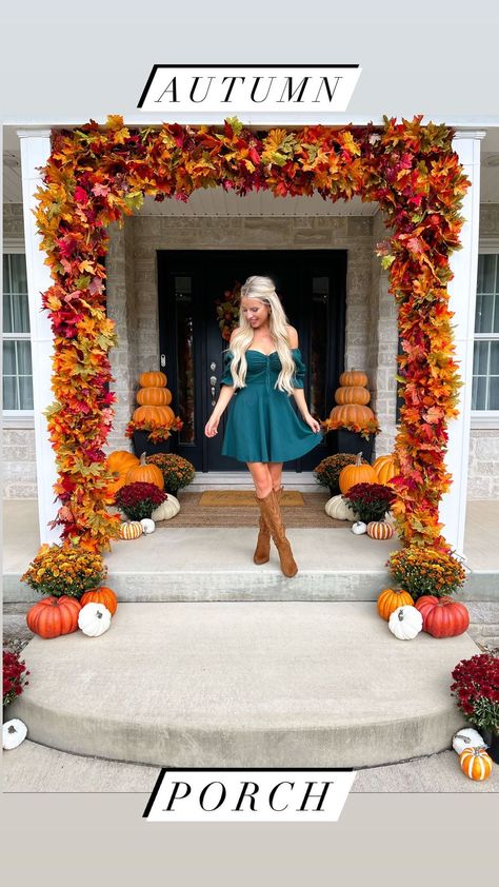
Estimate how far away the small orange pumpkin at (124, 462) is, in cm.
587.5
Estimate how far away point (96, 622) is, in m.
3.26
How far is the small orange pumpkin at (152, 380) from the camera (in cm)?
621.5
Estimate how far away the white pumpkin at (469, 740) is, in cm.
261.3
